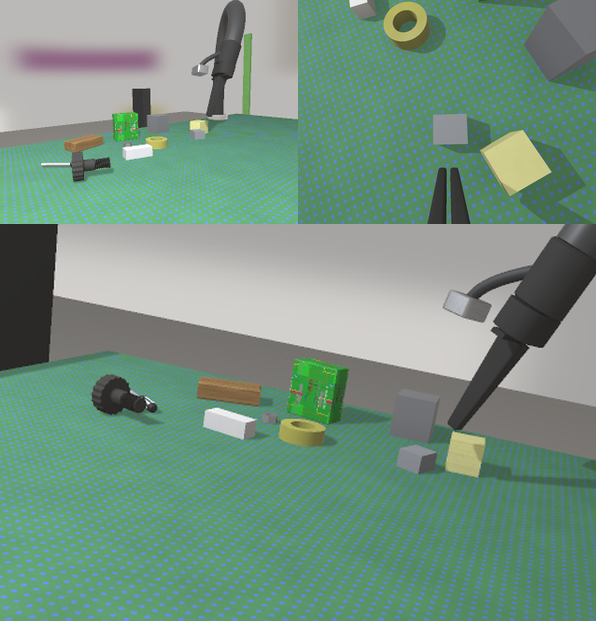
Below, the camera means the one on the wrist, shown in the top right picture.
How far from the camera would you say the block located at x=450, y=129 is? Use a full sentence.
Along the camera's viewing axis, the block located at x=450, y=129 is 0.162 metres out.
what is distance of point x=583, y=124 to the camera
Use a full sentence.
The camera is separated from point x=583, y=124 by 0.170 metres.
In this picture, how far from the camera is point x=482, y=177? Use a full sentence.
The camera sees point x=482, y=177 at a depth of 0.171 metres.
